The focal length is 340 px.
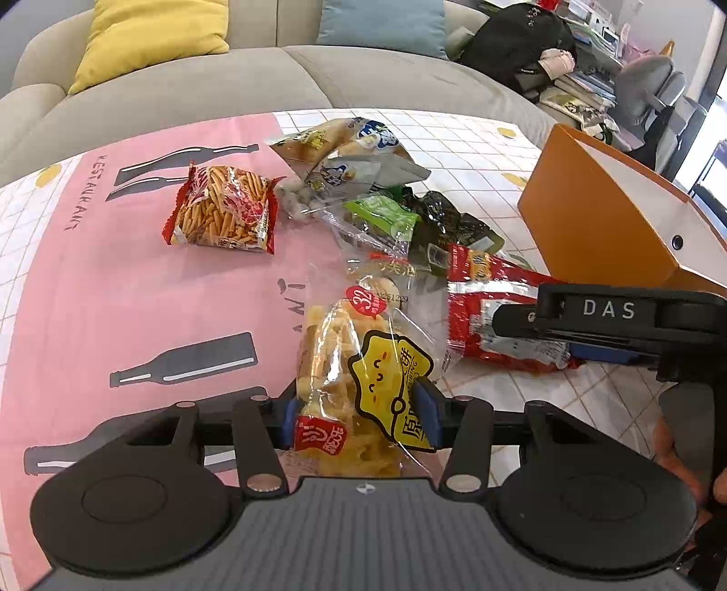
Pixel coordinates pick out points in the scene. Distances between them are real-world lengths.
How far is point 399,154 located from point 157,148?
30.5 cm

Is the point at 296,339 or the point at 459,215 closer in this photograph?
the point at 296,339

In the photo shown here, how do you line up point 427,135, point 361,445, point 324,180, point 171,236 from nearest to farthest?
point 361,445
point 171,236
point 324,180
point 427,135

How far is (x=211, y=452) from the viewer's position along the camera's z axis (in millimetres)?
152

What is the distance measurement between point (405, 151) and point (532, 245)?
0.163m

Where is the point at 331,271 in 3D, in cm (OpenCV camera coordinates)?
(-2.4, -2.3, 24.2)

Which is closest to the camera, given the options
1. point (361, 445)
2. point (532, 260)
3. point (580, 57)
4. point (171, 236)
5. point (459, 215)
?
point (361, 445)

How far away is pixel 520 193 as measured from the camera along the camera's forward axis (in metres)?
0.378

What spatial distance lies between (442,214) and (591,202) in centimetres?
13.3

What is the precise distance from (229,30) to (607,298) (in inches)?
45.68

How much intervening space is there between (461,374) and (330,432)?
117mm

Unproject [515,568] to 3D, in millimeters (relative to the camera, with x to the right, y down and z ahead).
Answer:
(23, 41, 37)

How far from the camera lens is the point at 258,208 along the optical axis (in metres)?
0.229

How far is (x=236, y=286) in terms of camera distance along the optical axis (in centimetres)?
22.2

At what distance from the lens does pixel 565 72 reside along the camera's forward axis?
77.8cm

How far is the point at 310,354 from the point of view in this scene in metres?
0.130

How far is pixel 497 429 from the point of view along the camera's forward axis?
0.087 metres

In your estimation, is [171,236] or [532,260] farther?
[532,260]

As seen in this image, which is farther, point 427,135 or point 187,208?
point 427,135

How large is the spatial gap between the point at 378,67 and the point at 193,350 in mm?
769

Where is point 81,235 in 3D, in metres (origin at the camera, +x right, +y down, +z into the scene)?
(-0.263, -0.063, 0.226)

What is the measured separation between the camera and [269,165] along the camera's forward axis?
32.6cm

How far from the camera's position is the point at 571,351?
199 millimetres
